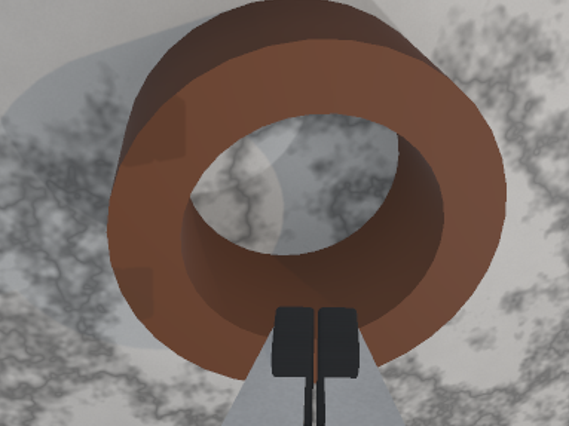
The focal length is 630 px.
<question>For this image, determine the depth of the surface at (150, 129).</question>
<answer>158 millimetres</answer>
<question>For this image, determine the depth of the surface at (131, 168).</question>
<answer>163 millimetres</answer>
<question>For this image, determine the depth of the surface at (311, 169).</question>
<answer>224 millimetres</answer>
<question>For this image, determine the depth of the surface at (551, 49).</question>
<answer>212 millimetres</answer>
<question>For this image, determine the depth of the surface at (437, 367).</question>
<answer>282 millimetres</answer>
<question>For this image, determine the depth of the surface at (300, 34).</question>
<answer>156 millimetres</answer>
